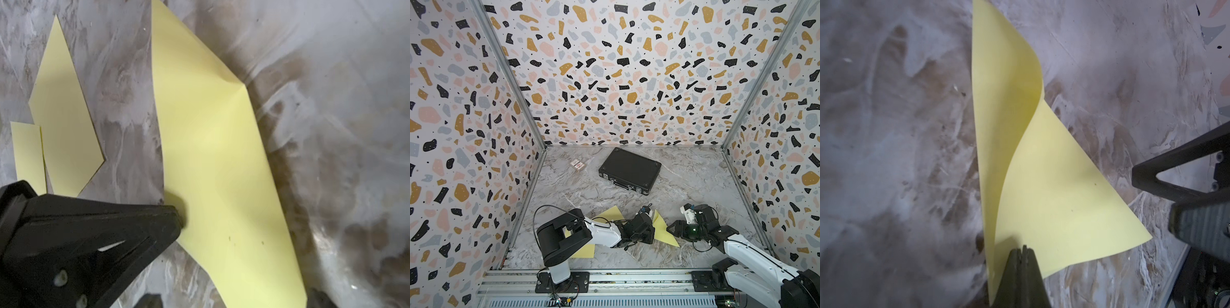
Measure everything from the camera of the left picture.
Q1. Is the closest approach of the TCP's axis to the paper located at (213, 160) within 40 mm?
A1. Yes.

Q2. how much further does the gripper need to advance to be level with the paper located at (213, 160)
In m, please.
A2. About 0.063 m.

